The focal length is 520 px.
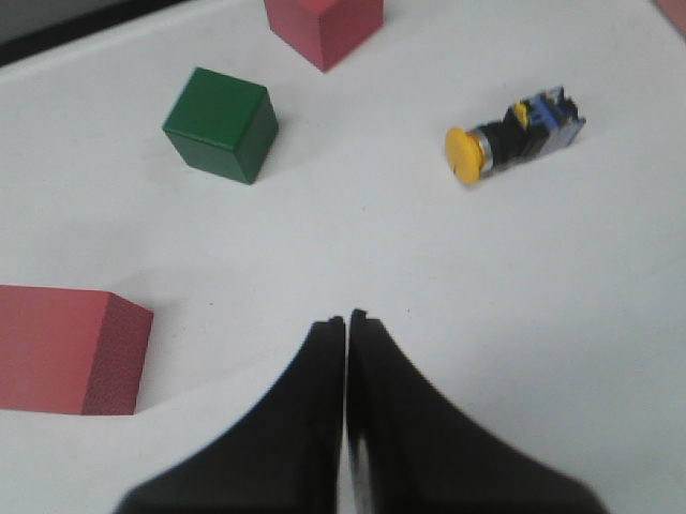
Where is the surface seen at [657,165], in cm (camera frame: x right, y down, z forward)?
(19.9, -4.3, 33.6)

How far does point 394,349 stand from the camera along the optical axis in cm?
10.2

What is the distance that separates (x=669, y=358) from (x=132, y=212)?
1.103ft

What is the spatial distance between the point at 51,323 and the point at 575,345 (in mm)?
280

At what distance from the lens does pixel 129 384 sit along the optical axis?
294 mm

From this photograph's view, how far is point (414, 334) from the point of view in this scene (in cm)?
30.9

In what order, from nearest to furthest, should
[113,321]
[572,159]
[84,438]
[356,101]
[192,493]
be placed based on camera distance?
1. [192,493]
2. [113,321]
3. [84,438]
4. [572,159]
5. [356,101]

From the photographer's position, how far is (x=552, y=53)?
0.372 m

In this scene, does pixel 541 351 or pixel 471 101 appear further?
pixel 471 101

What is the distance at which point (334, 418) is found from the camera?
0.090 meters

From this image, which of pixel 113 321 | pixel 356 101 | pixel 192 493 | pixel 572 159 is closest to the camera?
pixel 192 493

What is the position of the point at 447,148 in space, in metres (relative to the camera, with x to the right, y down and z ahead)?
(0.066, -0.054, 0.337)

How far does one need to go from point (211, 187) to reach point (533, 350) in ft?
0.736

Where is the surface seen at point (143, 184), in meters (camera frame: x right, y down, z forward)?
(-0.135, -0.033, 0.355)

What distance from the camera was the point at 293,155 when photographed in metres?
0.356

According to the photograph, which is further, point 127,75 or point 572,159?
point 127,75

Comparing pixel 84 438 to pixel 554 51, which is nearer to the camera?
pixel 84 438

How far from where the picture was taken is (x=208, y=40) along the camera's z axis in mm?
394

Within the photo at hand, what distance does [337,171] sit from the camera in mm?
350

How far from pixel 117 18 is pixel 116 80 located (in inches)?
2.34

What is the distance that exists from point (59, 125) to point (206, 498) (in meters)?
0.384

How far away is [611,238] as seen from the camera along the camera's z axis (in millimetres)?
322
